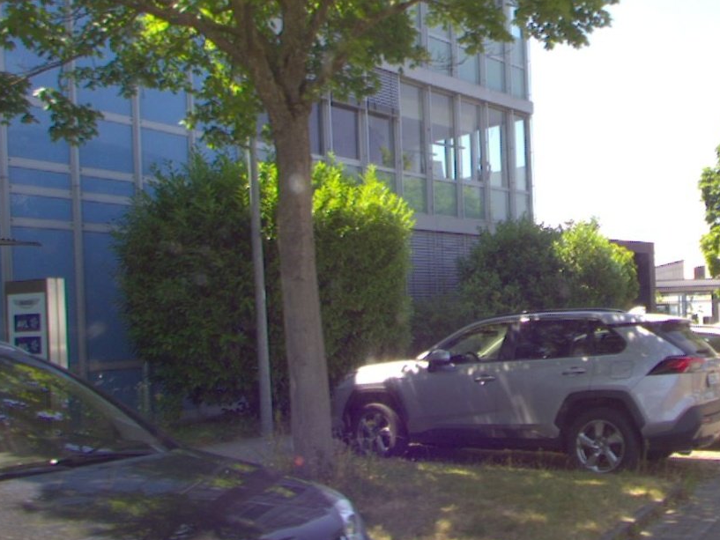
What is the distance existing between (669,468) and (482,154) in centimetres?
1613

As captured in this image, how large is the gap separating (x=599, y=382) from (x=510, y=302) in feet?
36.1

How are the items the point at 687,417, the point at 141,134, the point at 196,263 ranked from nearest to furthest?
the point at 687,417
the point at 196,263
the point at 141,134

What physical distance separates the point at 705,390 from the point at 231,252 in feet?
22.5

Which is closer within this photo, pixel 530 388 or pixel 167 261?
pixel 530 388

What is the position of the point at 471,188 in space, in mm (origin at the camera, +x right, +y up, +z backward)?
(3072, 2113, -23527)

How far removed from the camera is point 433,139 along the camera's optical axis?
22.3 metres

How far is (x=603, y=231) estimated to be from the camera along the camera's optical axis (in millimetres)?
19728

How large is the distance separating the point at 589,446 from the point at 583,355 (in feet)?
2.90

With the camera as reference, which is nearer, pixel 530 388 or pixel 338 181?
pixel 530 388

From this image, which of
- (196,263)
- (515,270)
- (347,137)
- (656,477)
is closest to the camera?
(656,477)

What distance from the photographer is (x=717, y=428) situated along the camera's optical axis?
8.04 metres

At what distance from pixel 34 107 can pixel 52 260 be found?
7.20 meters

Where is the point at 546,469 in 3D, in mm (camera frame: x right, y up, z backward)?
(1862, -1917, -8367)

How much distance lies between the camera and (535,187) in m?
25.5

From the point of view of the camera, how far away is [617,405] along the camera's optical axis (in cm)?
834

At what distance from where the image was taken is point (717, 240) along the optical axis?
2761 cm

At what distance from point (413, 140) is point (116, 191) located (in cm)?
1278

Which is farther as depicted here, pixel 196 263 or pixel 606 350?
pixel 196 263

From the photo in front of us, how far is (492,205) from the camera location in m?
23.9

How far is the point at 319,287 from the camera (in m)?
6.99

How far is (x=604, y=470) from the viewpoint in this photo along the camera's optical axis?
8039mm

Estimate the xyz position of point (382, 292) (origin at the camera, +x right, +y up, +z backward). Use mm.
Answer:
(404, -348, -13933)
